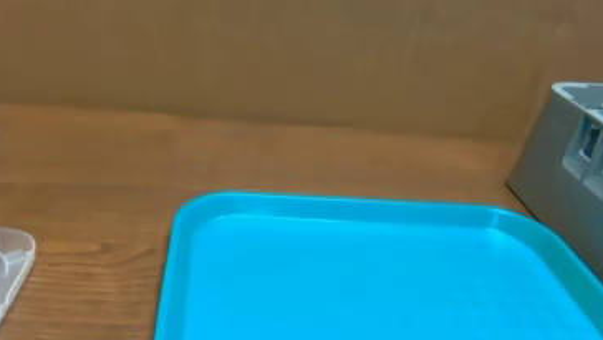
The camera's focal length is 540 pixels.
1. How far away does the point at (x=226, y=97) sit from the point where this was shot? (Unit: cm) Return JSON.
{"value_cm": 61}
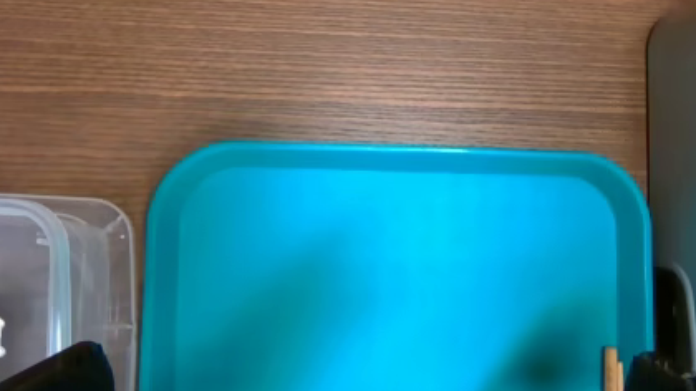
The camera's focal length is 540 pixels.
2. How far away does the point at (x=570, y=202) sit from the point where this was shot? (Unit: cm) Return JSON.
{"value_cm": 34}
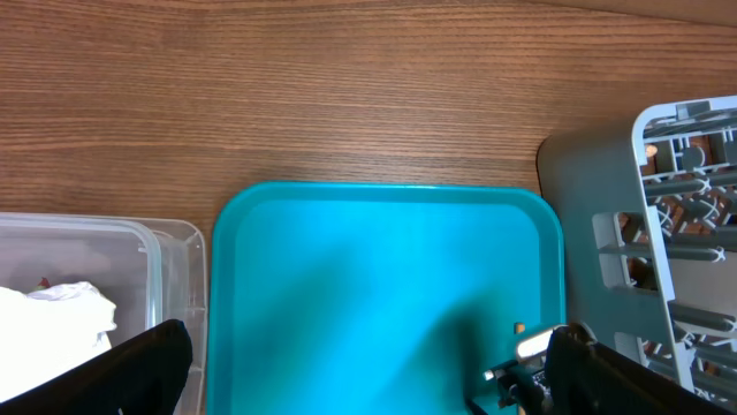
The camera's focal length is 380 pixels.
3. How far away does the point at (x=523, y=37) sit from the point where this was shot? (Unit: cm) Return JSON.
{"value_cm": 36}
